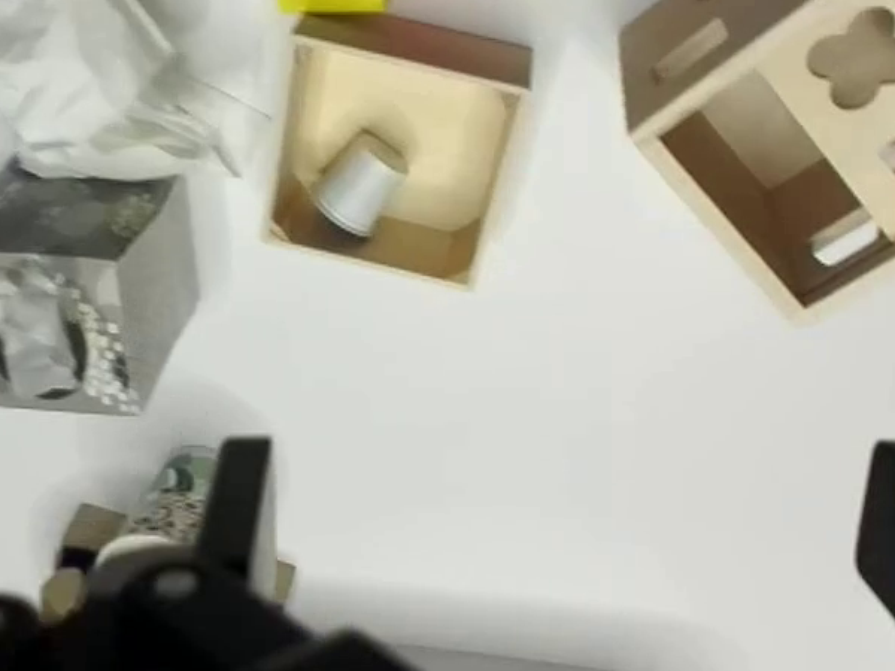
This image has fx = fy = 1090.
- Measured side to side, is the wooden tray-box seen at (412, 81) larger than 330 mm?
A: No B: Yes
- A
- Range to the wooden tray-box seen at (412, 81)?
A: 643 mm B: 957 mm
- A
